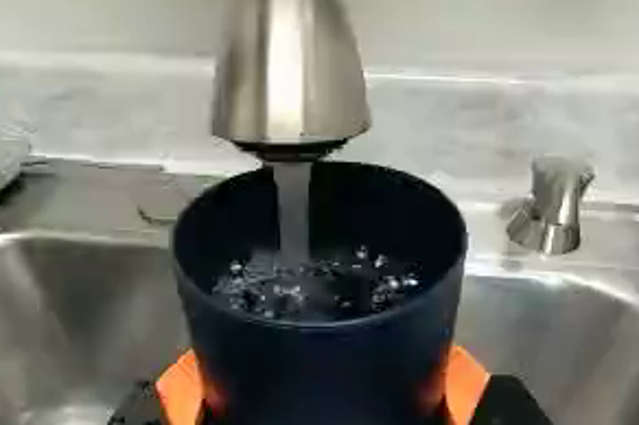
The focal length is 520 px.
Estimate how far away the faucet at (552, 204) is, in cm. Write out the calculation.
Physical size ≈ 6.7 cm
Opposite edges: (538, 248), (568, 159)
Size in pixels = √((568 − 538)² + (248 − 159)²) = 94 px
Depth = focal length × physical size / size in pixels = 520 × 6.7 / 94 = 37.1 cm
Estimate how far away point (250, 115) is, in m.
0.153
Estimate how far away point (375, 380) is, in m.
0.121
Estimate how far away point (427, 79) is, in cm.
42.4
